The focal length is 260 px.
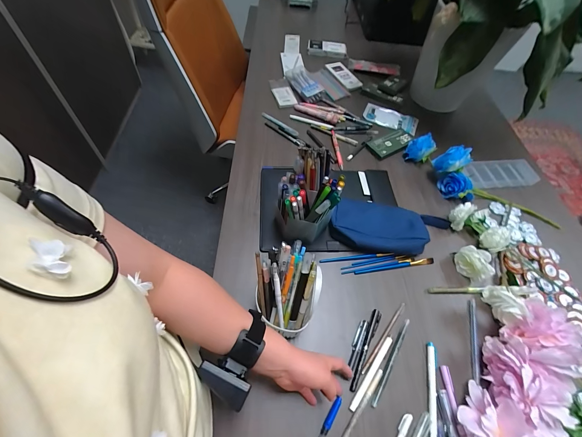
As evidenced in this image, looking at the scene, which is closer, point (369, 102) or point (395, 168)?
point (395, 168)

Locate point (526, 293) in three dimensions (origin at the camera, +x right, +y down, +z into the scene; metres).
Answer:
(0.443, 0.141, 0.496)

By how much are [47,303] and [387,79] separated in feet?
3.51

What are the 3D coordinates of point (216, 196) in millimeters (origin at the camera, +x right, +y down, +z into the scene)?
(-402, -119, 1425)

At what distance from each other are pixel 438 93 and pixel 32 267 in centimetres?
104.3

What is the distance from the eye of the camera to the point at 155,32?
728 mm

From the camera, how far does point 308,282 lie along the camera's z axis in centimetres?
41.0

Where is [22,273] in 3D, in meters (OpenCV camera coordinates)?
(-0.147, 0.030, 0.145)

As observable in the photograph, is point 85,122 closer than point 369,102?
No

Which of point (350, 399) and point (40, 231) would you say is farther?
point (350, 399)

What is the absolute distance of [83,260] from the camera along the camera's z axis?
0.18 m

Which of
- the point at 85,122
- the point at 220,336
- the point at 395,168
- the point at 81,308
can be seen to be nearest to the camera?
the point at 81,308

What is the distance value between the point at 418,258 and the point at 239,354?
1.387 ft

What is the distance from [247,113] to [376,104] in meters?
0.45

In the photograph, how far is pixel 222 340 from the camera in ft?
1.08

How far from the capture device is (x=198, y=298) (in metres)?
0.32

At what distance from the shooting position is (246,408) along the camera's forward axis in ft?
1.35

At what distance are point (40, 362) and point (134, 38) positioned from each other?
7.713 ft

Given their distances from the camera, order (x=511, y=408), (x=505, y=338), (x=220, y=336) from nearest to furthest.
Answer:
(x=220, y=336)
(x=511, y=408)
(x=505, y=338)

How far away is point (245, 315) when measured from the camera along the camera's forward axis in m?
0.35

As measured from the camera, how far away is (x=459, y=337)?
0.50 metres

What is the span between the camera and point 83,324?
6.18 inches

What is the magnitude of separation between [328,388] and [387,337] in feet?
0.58
